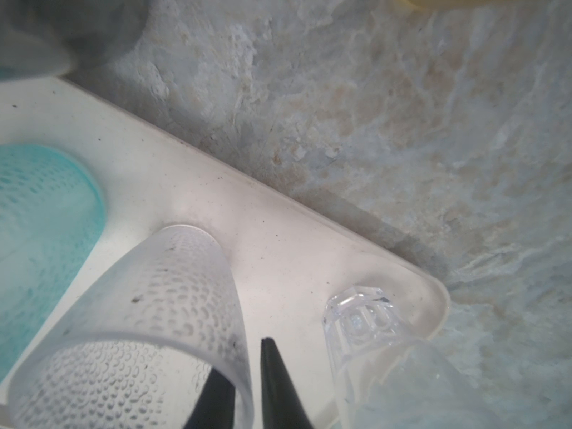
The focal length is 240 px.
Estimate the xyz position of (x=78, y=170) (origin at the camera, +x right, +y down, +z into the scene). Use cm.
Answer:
(-10.2, -2.0, 10.4)

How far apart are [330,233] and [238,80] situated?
0.302 ft

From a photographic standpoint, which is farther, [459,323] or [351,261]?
[459,323]

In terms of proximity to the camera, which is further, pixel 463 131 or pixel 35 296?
pixel 463 131

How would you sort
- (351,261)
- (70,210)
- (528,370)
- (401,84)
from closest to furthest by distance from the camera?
(70,210), (401,84), (351,261), (528,370)

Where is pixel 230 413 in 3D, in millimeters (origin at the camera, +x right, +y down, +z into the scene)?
(-15, 48, 60)

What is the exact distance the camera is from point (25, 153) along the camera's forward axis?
0.282 ft

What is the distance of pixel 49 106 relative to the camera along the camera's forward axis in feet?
0.321

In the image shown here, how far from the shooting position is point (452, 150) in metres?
0.142

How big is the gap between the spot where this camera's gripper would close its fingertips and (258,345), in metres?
0.097

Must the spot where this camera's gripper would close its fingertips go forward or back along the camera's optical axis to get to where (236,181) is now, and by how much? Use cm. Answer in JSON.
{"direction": "forward", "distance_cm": 3.1}

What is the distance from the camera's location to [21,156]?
83 mm

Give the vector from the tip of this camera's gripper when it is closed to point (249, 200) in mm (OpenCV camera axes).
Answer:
(-8, -58, 38)

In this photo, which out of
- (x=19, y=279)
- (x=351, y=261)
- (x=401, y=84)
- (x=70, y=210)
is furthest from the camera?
(x=351, y=261)

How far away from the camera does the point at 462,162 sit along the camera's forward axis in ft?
0.480

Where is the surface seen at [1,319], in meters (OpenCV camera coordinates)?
(-0.080, 0.028, 0.056)

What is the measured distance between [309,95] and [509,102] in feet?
0.328

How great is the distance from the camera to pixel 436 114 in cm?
13.3

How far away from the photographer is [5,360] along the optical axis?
2.32 inches

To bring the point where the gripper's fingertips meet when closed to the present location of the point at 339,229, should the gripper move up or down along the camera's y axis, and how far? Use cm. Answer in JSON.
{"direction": "up", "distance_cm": 4.2}

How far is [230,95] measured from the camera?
113 mm

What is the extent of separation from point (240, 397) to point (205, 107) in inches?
4.45

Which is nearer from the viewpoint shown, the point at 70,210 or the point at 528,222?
the point at 70,210

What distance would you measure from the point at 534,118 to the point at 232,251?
0.171 metres

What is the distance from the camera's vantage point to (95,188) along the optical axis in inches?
4.38

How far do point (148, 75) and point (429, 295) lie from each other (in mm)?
205

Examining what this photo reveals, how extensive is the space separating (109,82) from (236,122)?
0.061 metres
